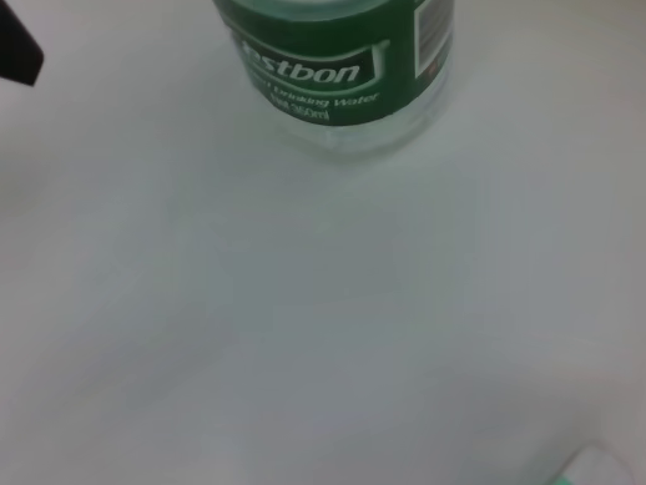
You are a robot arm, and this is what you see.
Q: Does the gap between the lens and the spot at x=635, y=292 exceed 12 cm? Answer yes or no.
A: Yes.
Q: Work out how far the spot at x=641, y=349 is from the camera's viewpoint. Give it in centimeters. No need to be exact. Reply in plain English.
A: The range from the camera to the spot at x=641, y=349 is 20 cm.
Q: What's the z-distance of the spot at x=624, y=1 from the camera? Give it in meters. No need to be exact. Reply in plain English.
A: The camera sees the spot at x=624, y=1 at a depth of 0.23 m.
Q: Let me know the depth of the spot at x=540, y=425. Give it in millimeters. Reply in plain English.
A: The depth of the spot at x=540, y=425 is 202 mm.
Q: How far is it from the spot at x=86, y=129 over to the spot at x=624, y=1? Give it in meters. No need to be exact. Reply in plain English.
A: The spot at x=86, y=129 and the spot at x=624, y=1 sit about 0.17 m from each other.
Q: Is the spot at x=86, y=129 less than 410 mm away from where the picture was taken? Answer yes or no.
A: Yes.
